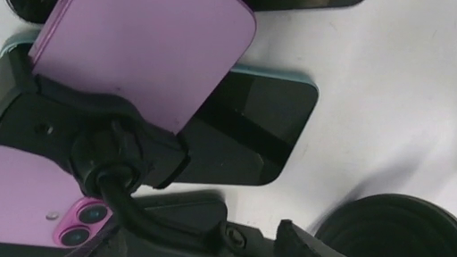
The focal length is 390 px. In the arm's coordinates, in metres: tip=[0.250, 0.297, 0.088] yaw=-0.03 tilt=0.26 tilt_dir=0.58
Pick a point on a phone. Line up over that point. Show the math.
Phone: pixel (145, 37)
Going straight down, the gripper lands at: (198, 231)
Gap right in the image: about -0.011 m
Gap up in the image: about 0.061 m
Image right, in the arm's axes = (cos(yaw), sin(yaw)) = (cos(-0.03), sin(-0.03)) = (1.000, -0.030)
Image up, in the arm's axes = (-sin(yaw), cos(yaw)) = (0.030, 1.000)
Move = gap right * image right + gap up * image up = -0.011 * (1.000, -0.030) + 0.061 * (0.030, 1.000) = (-0.009, 0.061) m
Target = tip + move = (0.250, 0.297) + (-0.009, 0.061) = (0.241, 0.358) m
Distance to move = sqrt((-0.009)^2 + 0.061^2) = 0.062 m
Already lined up (within 0.02 m)? 0.062 >= 0.02, so no
